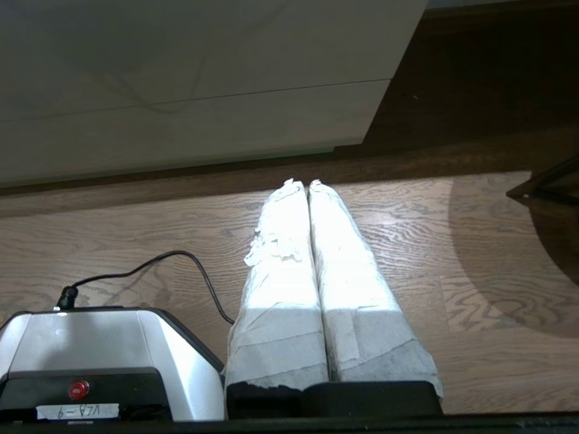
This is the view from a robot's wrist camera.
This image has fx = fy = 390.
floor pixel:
<427, 242>
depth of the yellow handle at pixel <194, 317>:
no yellow handle visible
